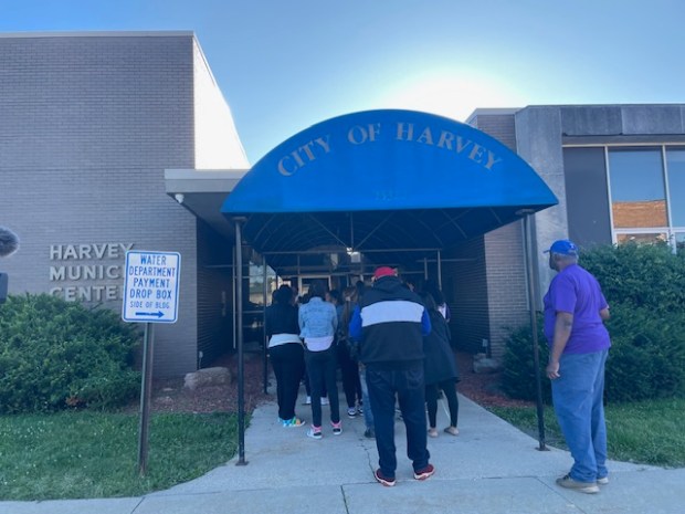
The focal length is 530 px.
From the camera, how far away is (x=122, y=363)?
8922mm

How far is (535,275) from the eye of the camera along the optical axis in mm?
10859

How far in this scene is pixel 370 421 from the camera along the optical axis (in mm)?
6332

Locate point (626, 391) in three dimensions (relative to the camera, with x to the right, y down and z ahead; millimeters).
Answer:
(4193, 1987, 7863)

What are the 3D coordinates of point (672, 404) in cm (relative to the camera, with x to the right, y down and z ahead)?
(481, 214, 777)

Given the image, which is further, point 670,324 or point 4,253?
point 670,324

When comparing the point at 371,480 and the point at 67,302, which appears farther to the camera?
the point at 67,302

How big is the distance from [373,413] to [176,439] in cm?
309

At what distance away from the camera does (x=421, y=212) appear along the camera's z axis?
8930mm

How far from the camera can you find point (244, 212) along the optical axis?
5684mm

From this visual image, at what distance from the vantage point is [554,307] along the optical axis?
4652 millimetres

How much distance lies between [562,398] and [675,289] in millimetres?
6115

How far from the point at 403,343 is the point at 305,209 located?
6.04 feet

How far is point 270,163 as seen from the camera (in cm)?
579

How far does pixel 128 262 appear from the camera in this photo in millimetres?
5242

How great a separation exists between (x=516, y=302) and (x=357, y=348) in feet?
21.5

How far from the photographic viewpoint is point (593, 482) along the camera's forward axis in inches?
182

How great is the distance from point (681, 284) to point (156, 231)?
984 centimetres

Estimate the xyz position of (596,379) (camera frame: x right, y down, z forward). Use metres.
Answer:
(2.21, 1.07, 4.66)

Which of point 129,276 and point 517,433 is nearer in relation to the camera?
point 129,276

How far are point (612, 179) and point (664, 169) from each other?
1240 mm

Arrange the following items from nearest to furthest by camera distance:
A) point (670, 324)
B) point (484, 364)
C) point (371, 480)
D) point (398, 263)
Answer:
1. point (371, 480)
2. point (670, 324)
3. point (484, 364)
4. point (398, 263)

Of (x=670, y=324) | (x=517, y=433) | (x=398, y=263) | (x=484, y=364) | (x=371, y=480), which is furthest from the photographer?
(x=398, y=263)
